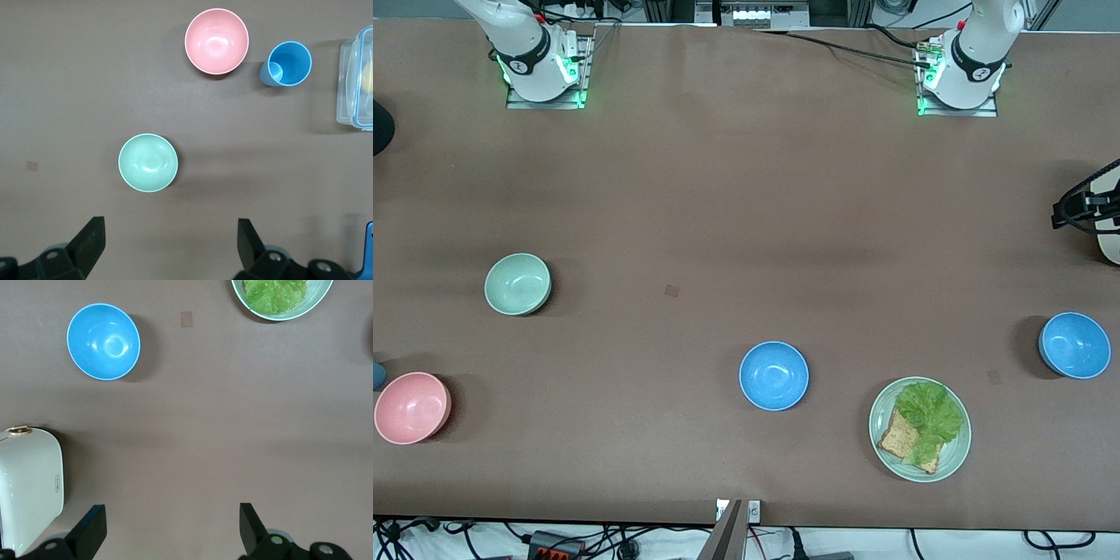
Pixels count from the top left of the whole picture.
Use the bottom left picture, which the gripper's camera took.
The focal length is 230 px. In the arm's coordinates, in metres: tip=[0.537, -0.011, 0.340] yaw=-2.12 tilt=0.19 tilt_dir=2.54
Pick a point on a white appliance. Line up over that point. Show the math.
White appliance: at (29, 484)
Going straight down, the gripper lands at: (184, 407)
Gap right in the image ≈ -0.287 m
Gap up in the image ≈ -0.111 m
Image right, in the arm's axes = (cos(yaw), sin(yaw)) = (cos(-2.12), sin(-2.12)) = (-0.522, -0.853)
Image up, in the arm's axes = (-sin(yaw), cos(yaw)) = (0.853, -0.522)
Move = gap right × image right + gap up × image up = -0.287 × (-0.522, -0.853) + (-0.111) × (0.853, -0.522) = (0.055, 0.303) m
Target = tip + move = (0.537, -0.011) + (0.055, 0.303) = (0.592, 0.292) m
Distance to move = √(0.055² + 0.303²) = 0.308 m
Lined up before the move (within 0.02 m)? 0.308 ≥ 0.02, so no
